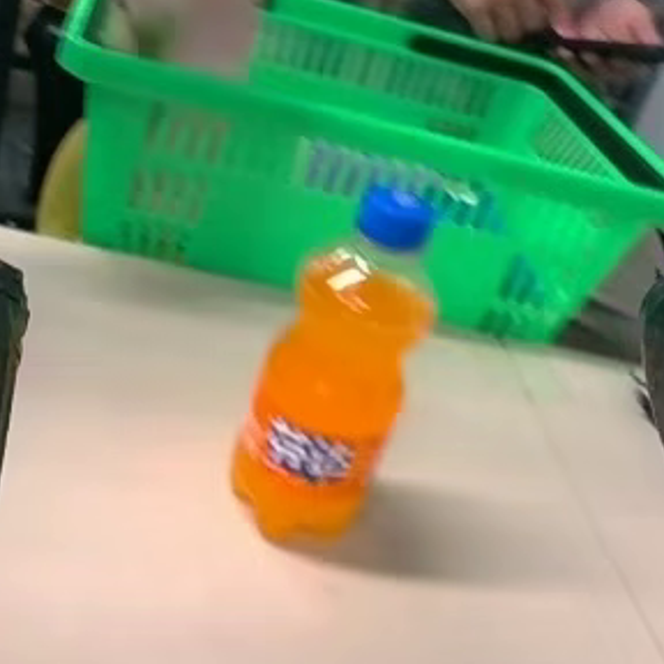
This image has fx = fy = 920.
- Any idea how wide the bottle near 328,400 is, in mm? No need to be exact.
= 57
- Given the green basket and the bottle near 328,400, return the one closer to the camera.
= bottle
- What's your best estimate of how long the bottle near 328,400 is, in mm? No need to be exact.
= 159
